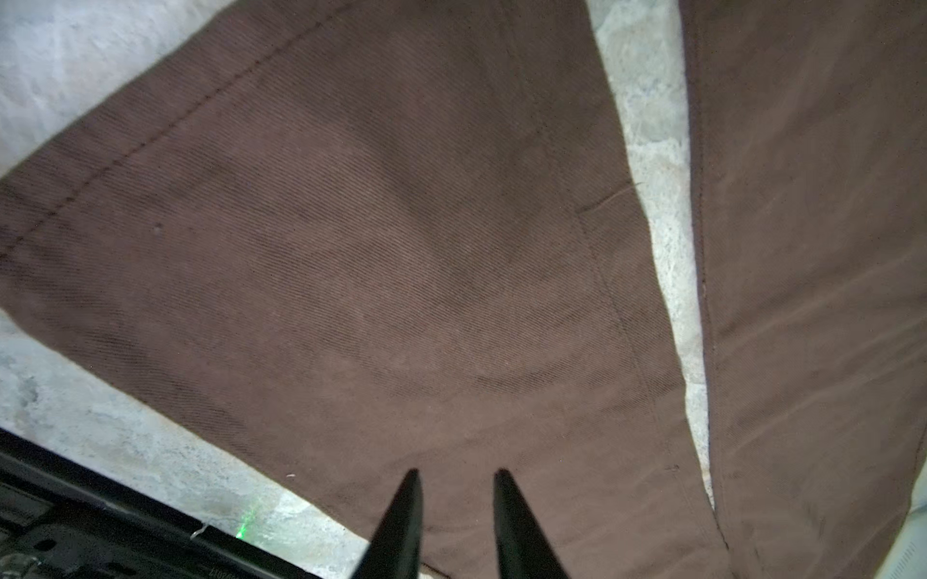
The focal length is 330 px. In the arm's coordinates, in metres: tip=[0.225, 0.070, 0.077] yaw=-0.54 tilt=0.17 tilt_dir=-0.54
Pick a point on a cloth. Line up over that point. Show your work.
Cloth: at (401, 261)
Going straight down, the gripper lands at: (427, 338)
Error right in the picture ≈ -0.010 m
Error up in the picture ≈ 0.038 m
Picture right, in the arm's axes = (cos(yaw), sin(yaw)) = (cos(-0.54), sin(-0.54)) = (0.858, -0.514)
Picture up, in the arm's axes = (-sin(yaw), cos(yaw)) = (0.514, 0.858)
Move = error right × picture right + error up × picture up = -0.010 × (0.858, -0.514) + 0.038 × (0.514, 0.858) = (0.011, 0.038) m
Goal = tip + move = (0.225, 0.070) + (0.011, 0.038) = (0.236, 0.108) m
Distance to move = √(0.011² + 0.038²) = 0.040 m
Already lined up (within 0.02 m)? 0.040 ≥ 0.02, so no
